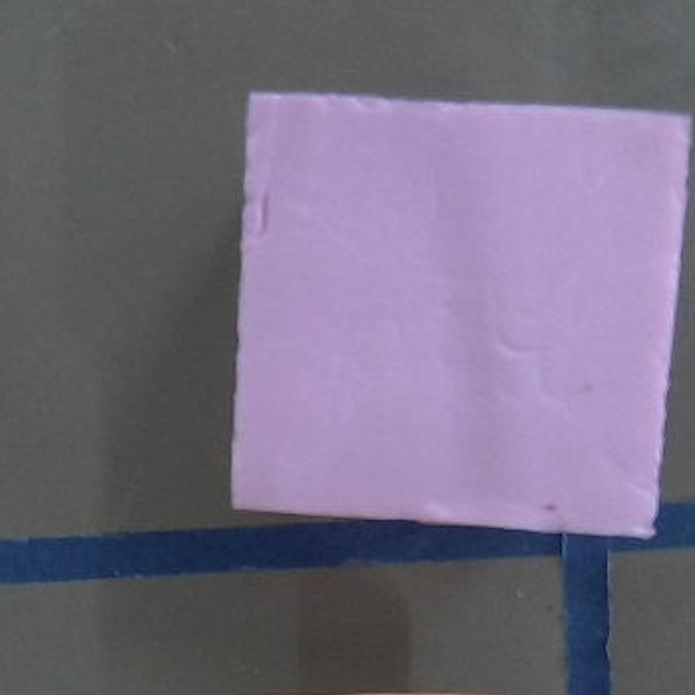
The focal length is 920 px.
> Tell me how wide the pink block at <459, 287> is.
0.061 meters.
> Guess how far the pink block at <459, 287> is from the lens.
0.131 meters.
